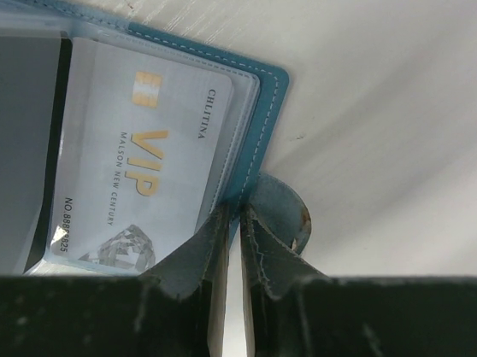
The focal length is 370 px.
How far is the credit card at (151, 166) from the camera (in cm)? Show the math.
True span ~ 5.2 cm
Edge pixels: (61, 149), (207, 177)
Span in pixels = sqrt((207 - 61)**2 + (177 - 149)**2) = 149 px
Depth = focal length * true span / span in pixels = 370 * 5.2 / 149 = 12.9 cm
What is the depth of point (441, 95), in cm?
14.1
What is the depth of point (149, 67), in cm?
12.1
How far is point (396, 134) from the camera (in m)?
0.146
